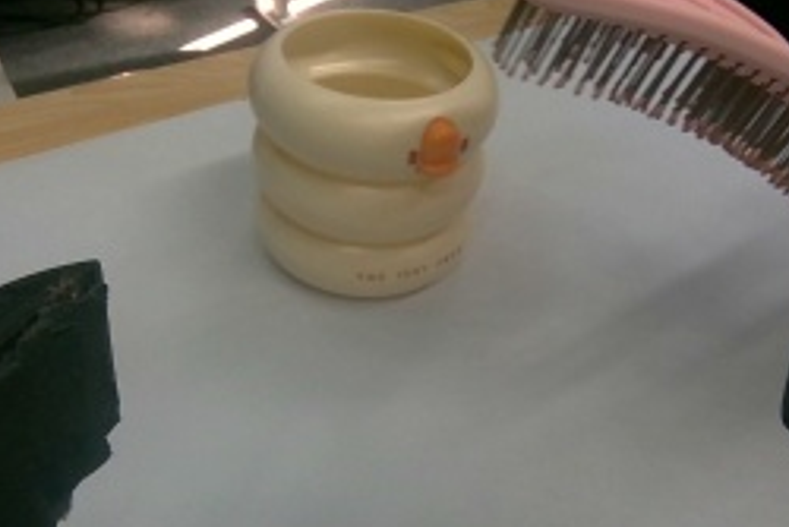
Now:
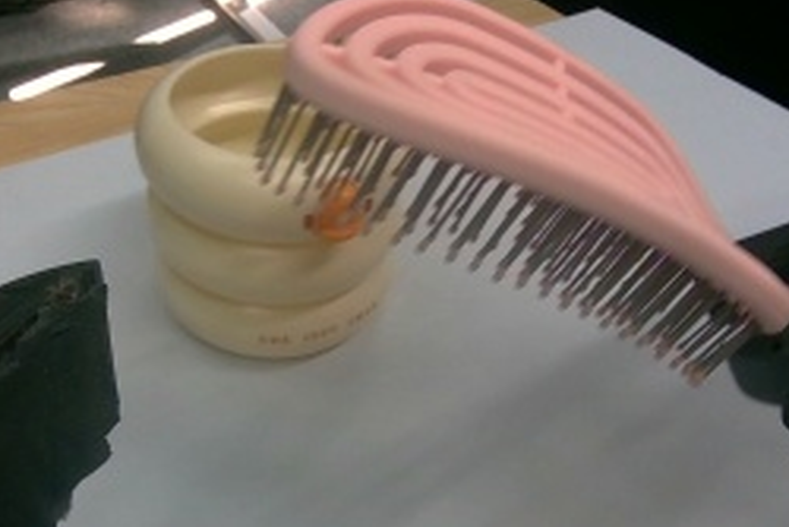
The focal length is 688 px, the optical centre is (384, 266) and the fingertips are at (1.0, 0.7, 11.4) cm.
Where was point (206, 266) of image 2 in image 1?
[312, 206]
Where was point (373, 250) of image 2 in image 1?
[460, 195]
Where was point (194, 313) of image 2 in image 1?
[295, 255]
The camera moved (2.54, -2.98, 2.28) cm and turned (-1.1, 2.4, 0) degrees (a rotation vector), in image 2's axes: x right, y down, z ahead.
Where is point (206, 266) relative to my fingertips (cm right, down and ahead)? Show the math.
In image 1: (312, 206)
Lens distortion: small
Corrected for the turn = (312, 206) rotated by (1.1, -2.4, 0) degrees = (283, 192)
Disparity in x = 283 - 206 = 77 px
Pixels from centre = 283 - 384 = -101 px
Depth = (focal length · move right - pixels from centre · move ahead) / disparity = (688 · 2.54 - (-101) · 2.28) / 77 = (1747.52 - (-230.28)) / 77 = 1977.8 / 77 = 25.7 cm
Right of the camera = (x - centre x) · depth / focal length = (206 - 384) · 25.7 / 688 = -6.6 cm
Down from the camera = (y - centre y) · depth / focal length = (266 - 266) · 25.7 / 688 = 0.0 cm
Offset = (right, down, depth) - fingertips = (-6.6, 0.0, 25.7) - (1.0, 0.7, 11.4) = (-7.6, -0.7, 14.3) cm
Between the fingers? no
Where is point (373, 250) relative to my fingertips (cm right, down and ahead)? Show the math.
In image 1: (460, 195)
Lens distortion: small
Corrected for the turn = (460, 195) rotated by (1.1, -2.4, 0) degrees = (431, 182)
Disparity in y = 182 - 250 = -68 px
Pixels from centre = 182 - 266 = -84 px
Depth = (focal length · move down - pixels from centre · move ahead) / disparity = (688 · (-2.98) - (-84) · 2.28) / (-68) = (-2050.24 - (-191.52)) / (-68) = -1858.72 / (-68) = 27.3 cm
Right of the camera = (x - centre x) · depth / focal length = (373 - 384) · 27.3 / 688 = -0.4 cm
Down from the camera = (y - centre y) · depth / focal length = (250 - 266) · 27.3 / 688 = -0.6 cm
Offset = (right, down, depth) - fingertips = (-0.4, -0.6, 27.3) - (1.0, 0.7, 11.4) = (-1.4, -1.3, 15.9) cm
Between the fingers? no
